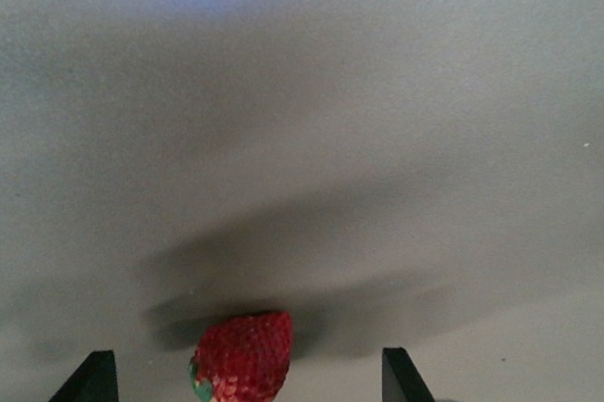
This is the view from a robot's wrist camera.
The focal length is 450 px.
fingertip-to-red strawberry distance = 1.9 centimeters
